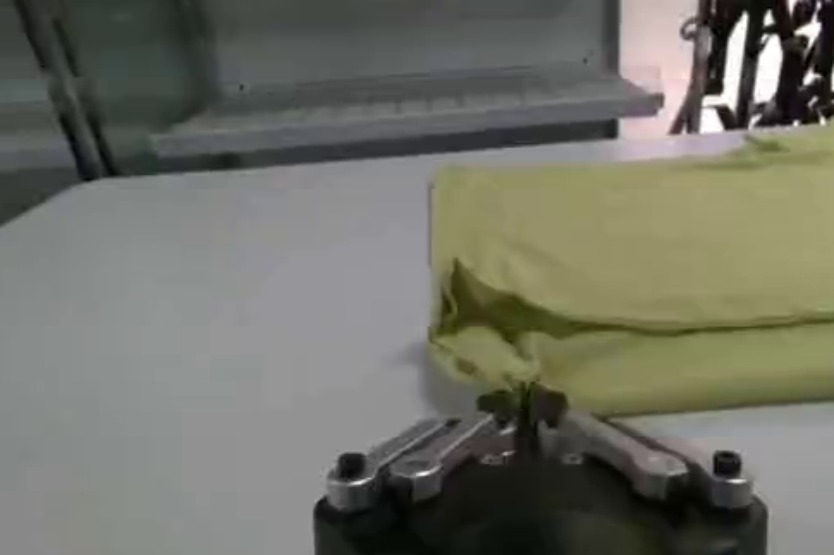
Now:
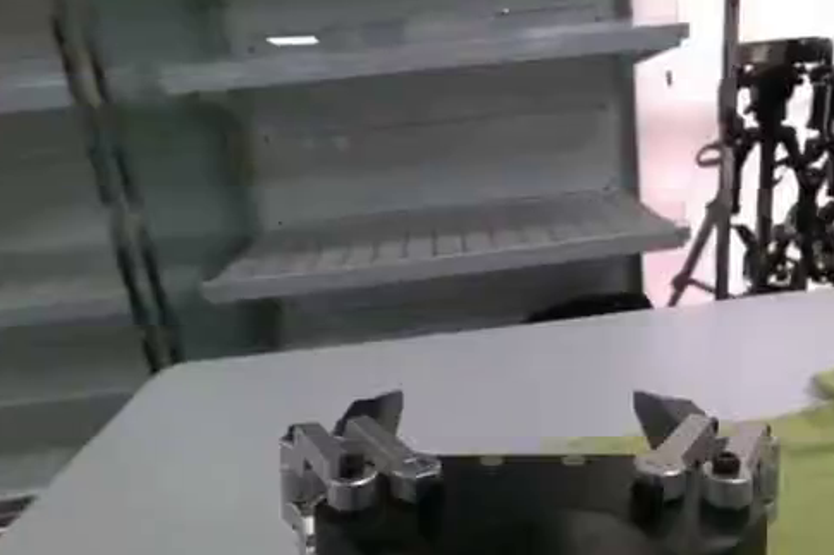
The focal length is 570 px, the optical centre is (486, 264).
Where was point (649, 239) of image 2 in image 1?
[623, 104]
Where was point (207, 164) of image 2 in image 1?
[154, 11]
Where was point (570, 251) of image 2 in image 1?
[538, 115]
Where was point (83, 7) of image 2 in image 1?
out of view
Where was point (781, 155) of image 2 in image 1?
[769, 22]
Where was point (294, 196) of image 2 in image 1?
[255, 58]
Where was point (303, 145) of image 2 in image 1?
[262, 0]
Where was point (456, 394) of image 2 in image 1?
[380, 200]
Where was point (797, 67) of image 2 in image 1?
out of view
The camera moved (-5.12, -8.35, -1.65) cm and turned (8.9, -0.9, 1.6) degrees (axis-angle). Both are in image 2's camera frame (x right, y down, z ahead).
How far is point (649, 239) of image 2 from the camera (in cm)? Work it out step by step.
Match in image 1: (623, 104)
Lens distortion: small
Corrected for the turn = (623, 104) rotated by (-8.9, 0.9, -1.6) degrees = (625, 192)
Parallax in y = 192 - 239 = -47 px
Pixels from centre = 192 - 264 = -72 px
Depth = (focal length * move down - pixels from centre * move ahead) / parallax = (570 * (-8.35) - (-72) * (-1.65)) / (-47) = (-4759.5 - 118.8) / (-47) = -4878.3 / (-47) = 103.8 cm
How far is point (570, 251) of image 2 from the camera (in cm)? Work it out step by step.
Match in image 1: (538, 115)
Lens distortion: small
Corrected for the turn = (538, 115) rotated by (-8.9, 0.9, -1.6) degrees = (543, 205)
Parallax in y = 205 - 251 = -46 px
Pixels from centre = 205 - 264 = -59 px
Depth = (focal length * move down - pixels from centre * move ahead) / parallax = (570 * (-8.35) - (-59) * (-1.65)) / (-46) = (-4759.5 - 97.35) / (-46) = -4856.85 / (-46) = 105.6 cm
